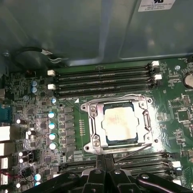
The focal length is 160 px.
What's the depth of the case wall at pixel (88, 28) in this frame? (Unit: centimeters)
16.3
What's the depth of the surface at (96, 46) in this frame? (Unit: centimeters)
20.0
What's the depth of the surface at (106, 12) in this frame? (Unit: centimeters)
14.4
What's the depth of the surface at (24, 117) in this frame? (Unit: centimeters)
22.3
